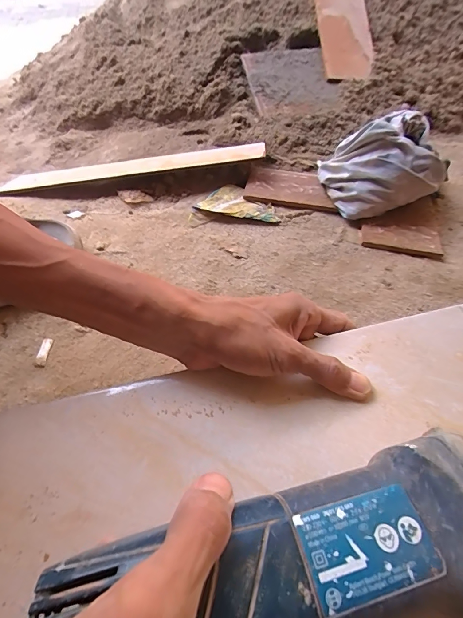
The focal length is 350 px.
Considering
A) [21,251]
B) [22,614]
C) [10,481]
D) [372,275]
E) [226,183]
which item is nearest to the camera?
[22,614]

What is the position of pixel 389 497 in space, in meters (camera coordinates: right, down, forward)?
(0.073, 0.087, 0.164)

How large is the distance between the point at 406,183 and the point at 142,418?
46.9cm

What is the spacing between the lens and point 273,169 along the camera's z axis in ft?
2.05

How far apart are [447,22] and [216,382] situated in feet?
3.41

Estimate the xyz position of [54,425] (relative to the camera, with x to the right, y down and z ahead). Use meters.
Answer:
(-0.127, 0.083, 0.253)

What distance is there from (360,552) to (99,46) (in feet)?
3.72

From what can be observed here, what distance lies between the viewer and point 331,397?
0.871ft

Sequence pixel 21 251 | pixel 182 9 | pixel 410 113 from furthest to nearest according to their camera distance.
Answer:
pixel 182 9, pixel 410 113, pixel 21 251

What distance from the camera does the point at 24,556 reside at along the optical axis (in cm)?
20.8

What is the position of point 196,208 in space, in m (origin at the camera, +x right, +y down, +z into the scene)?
(-0.054, -0.157, 0.554)

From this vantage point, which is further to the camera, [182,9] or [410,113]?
[182,9]

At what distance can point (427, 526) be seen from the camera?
0.514 feet

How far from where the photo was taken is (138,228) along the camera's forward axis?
54.8 centimetres

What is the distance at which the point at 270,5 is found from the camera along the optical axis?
0.80 metres

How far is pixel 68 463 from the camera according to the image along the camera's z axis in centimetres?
23.9

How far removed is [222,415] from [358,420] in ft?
0.32

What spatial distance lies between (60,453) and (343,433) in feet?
0.65

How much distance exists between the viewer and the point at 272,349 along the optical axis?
0.25 meters

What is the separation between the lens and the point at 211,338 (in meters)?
0.24

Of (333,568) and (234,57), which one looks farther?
(234,57)

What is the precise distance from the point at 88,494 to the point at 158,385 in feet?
0.27

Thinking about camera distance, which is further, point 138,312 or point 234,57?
point 234,57
